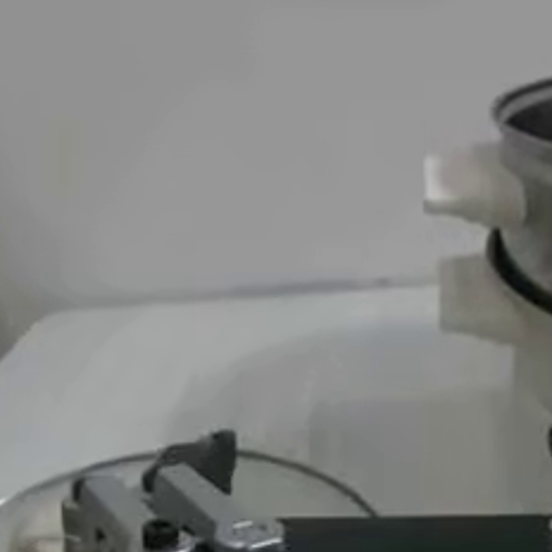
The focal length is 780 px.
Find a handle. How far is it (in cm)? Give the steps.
Pixel: (472, 189)
Endpoints: (424, 185), (522, 185)
Span in the image = 522 − 424 = 98 px
Physical span ≈ 4.5 cm
Depth = focal length × physical span / span in the image = 780 × 4.5 / 98 = 35.8 cm
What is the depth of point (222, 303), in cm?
73.8
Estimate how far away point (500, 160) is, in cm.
36.2
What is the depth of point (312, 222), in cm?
72.8
